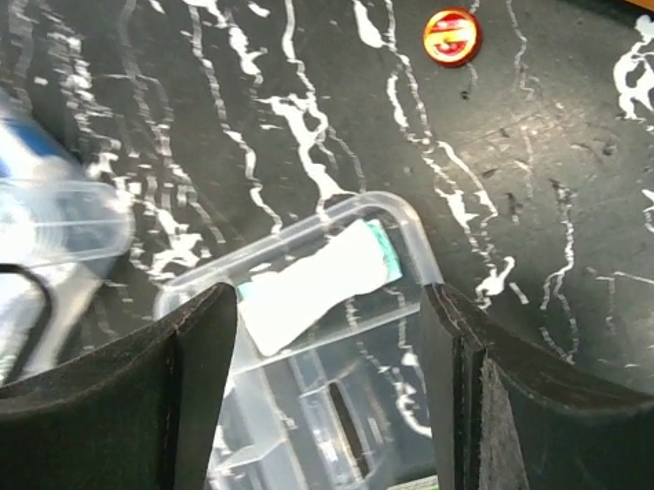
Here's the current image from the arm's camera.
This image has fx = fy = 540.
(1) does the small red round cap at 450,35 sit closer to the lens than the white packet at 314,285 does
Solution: yep
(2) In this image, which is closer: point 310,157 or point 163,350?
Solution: point 163,350
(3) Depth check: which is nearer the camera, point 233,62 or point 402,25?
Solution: point 402,25
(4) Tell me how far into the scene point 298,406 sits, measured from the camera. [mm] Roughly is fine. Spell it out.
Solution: two hundred ninety-nine millimetres
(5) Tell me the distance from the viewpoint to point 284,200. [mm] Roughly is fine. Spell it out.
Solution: two hundred ninety-two millimetres
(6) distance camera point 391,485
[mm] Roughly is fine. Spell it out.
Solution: two hundred eighty millimetres
